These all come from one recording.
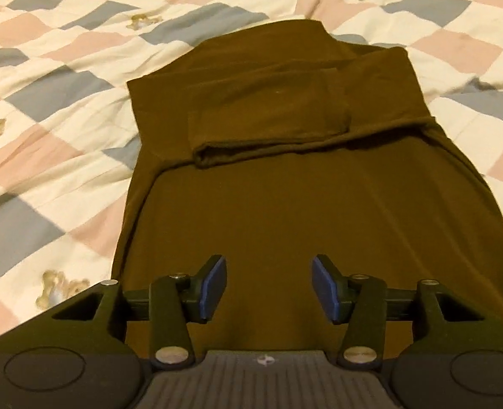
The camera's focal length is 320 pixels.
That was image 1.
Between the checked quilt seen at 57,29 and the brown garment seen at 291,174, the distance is 631 mm.
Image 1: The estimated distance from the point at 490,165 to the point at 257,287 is 320 mm.
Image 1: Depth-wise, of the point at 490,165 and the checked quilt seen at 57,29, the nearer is the point at 490,165.
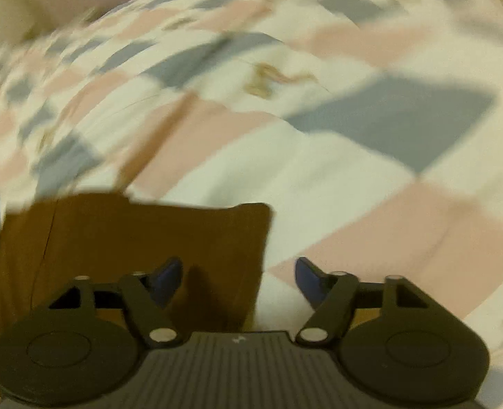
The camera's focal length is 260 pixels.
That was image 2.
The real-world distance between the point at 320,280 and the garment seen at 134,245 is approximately 151 mm.
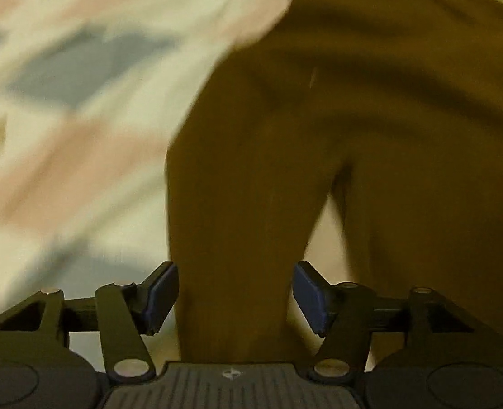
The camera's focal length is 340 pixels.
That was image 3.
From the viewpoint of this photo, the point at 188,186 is 236 mm away.
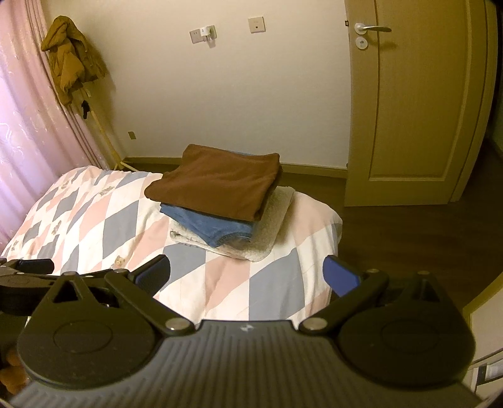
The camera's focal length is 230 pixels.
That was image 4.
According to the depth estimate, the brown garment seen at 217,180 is 558 mm from the camera.
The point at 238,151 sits 1826 mm from the camera.
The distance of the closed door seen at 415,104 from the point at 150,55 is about 1724 mm.
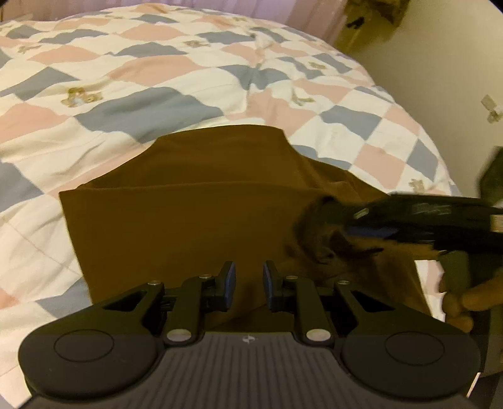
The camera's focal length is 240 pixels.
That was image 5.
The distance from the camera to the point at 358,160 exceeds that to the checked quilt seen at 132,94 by 121 mm.
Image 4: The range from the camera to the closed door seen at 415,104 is 865 mm.
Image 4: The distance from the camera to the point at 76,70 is 1223 mm.
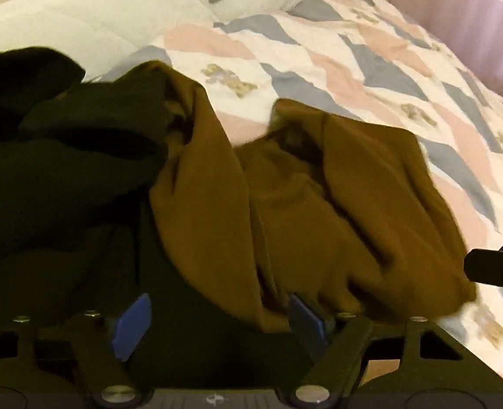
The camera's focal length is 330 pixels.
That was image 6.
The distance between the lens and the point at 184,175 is 218 mm.
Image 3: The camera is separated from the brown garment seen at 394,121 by 231 mm.
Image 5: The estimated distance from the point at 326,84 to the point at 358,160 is 337 mm.
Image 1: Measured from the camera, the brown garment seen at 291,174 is 323 mm away.
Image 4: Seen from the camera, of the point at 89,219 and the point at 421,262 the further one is the point at 421,262.
